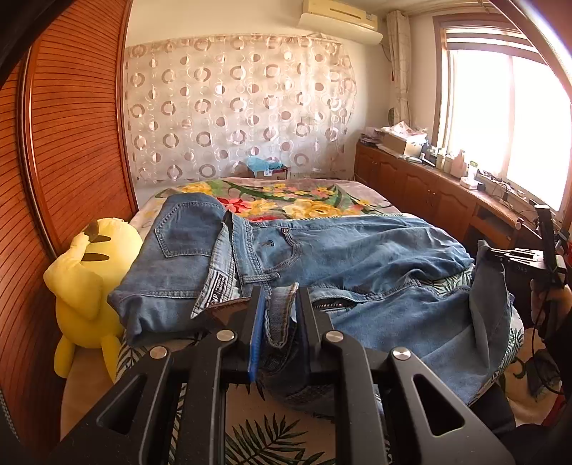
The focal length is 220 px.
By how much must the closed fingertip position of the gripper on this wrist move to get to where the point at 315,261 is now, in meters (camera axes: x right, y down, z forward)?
(0.054, -0.003, 0.209)

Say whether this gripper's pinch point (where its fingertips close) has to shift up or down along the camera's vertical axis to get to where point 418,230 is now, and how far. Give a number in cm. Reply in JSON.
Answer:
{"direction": "up", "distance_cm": 5.8}

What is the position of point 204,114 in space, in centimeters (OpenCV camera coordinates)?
(-67.9, -112.1, 166.4)

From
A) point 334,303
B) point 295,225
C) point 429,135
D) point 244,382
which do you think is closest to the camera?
point 244,382

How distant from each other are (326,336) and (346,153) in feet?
7.844

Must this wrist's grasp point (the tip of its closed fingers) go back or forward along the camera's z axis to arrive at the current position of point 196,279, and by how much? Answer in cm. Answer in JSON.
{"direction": "forward", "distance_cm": 13.0}

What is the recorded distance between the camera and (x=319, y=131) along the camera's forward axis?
77.49 inches

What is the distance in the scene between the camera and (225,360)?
0.225ft

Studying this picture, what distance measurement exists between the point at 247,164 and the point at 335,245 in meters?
1.844

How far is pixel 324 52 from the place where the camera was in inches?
60.27

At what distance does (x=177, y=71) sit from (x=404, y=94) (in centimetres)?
215.0

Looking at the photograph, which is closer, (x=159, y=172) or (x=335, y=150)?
(x=159, y=172)

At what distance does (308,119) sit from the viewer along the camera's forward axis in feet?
6.217

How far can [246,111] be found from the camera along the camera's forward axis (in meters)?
1.750

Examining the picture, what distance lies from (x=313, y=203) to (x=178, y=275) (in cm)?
104.8

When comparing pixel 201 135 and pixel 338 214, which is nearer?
pixel 338 214

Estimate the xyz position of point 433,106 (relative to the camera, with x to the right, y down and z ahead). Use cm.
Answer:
(141.6, -124.6, 139.2)

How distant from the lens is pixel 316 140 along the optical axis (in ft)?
6.618

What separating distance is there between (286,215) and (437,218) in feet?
3.720

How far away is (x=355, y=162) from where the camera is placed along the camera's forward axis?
7.328ft

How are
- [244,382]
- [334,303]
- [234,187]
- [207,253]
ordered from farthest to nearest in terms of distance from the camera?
[234,187] > [207,253] > [334,303] > [244,382]

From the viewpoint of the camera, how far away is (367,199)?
1.320 meters

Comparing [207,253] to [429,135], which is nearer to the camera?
[207,253]

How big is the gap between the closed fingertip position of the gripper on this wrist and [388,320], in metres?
0.181

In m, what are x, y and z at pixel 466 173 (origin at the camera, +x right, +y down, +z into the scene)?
(1.378, -0.502, 1.157)

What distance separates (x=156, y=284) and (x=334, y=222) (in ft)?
1.202

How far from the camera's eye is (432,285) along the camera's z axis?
308 millimetres
